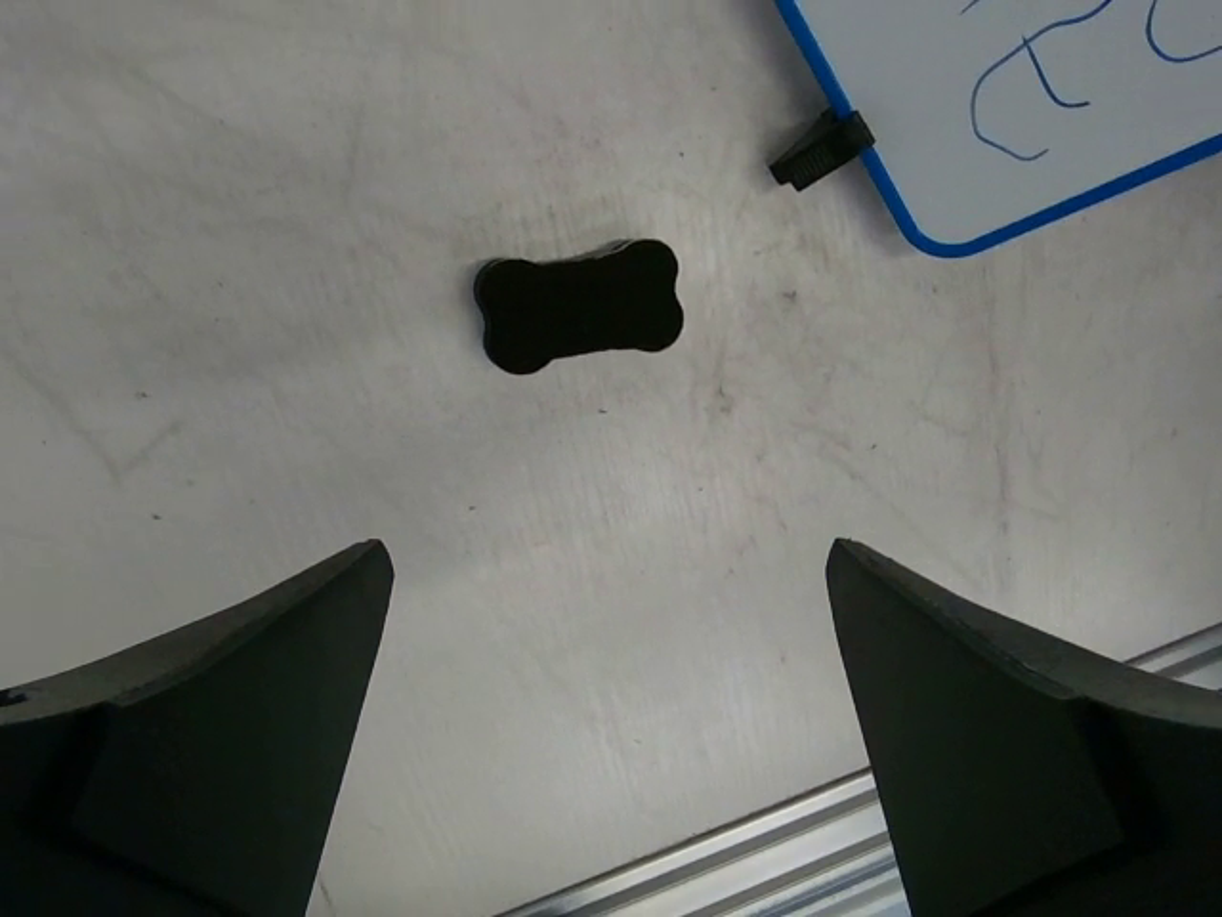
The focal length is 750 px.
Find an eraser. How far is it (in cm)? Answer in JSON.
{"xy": [577, 314], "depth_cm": 26.0}
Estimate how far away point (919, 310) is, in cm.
31.7
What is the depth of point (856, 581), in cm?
13.4
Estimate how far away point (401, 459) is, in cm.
27.8
